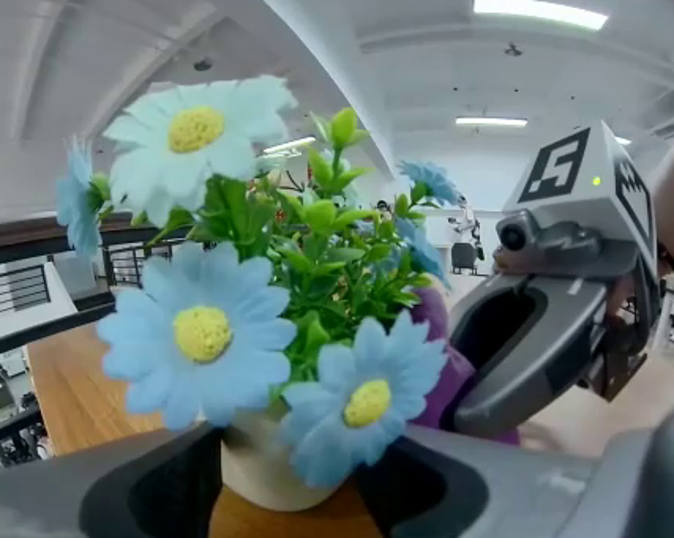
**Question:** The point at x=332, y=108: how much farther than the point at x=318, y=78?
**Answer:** Just about 48.1 cm.

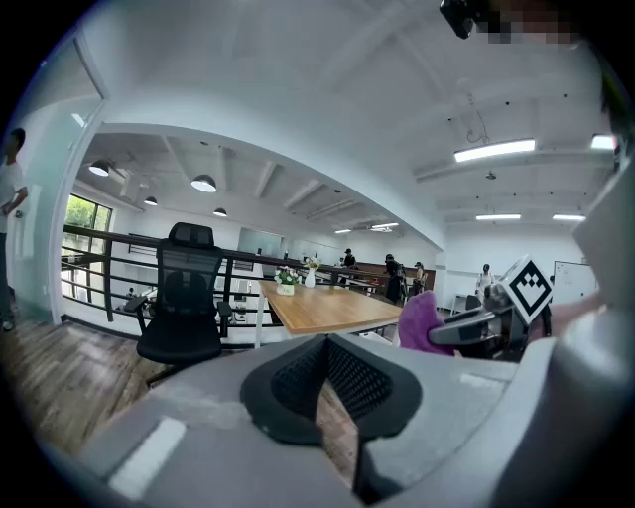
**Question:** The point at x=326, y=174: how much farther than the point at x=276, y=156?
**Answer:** Just about 29.1 cm.

